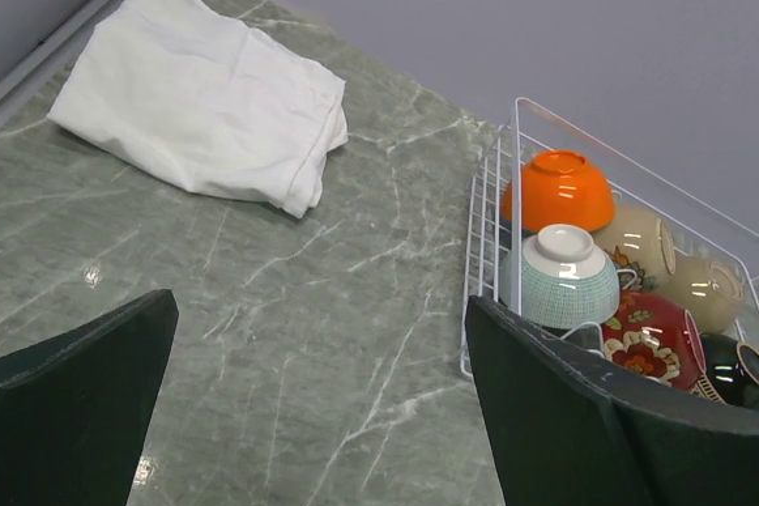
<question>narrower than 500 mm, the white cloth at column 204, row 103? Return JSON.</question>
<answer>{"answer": true}</answer>
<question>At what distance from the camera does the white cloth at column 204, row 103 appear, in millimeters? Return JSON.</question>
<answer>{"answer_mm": 460}</answer>
